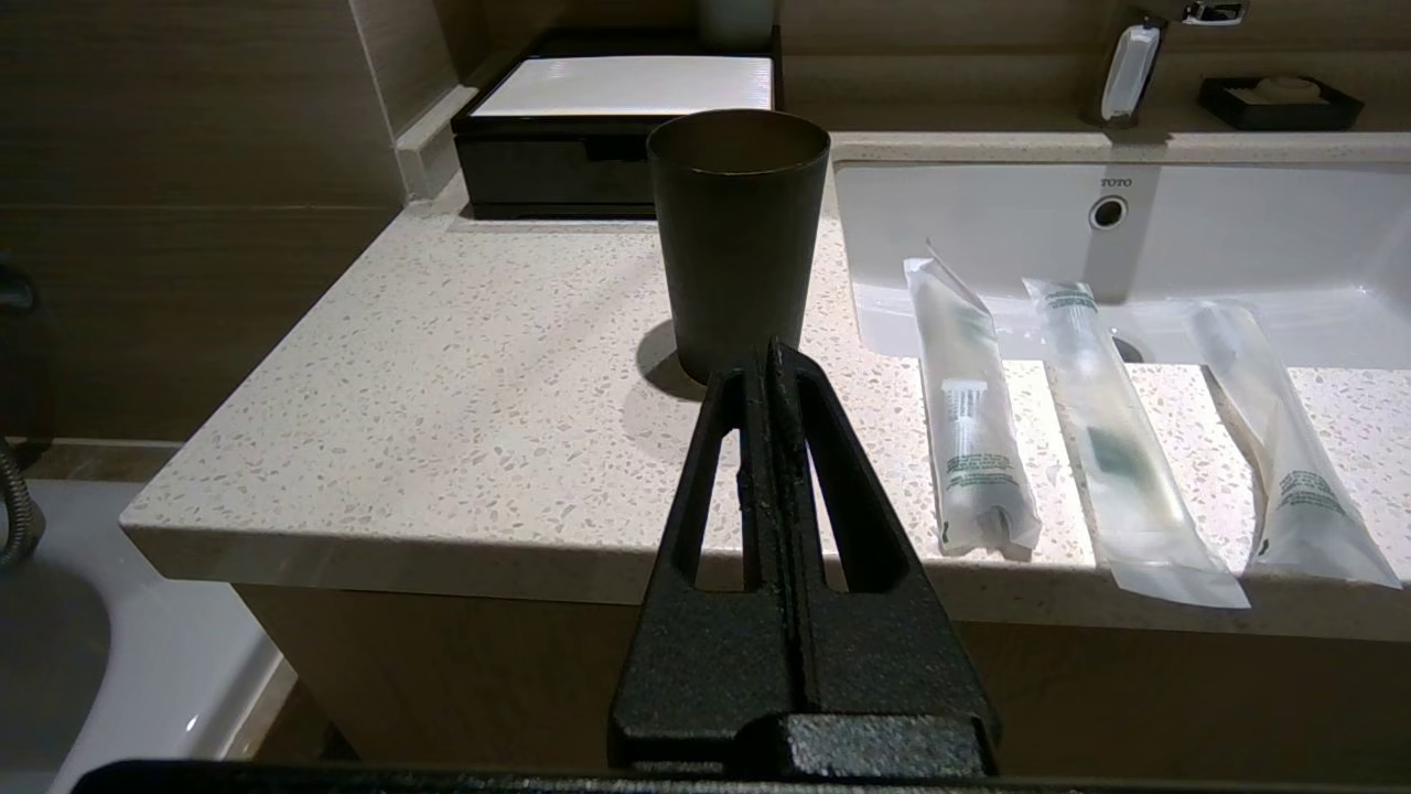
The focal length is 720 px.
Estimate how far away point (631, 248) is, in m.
0.471
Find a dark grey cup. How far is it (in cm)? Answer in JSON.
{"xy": [738, 236], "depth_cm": 29.7}
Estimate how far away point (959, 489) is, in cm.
28.2
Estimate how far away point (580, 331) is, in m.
0.400
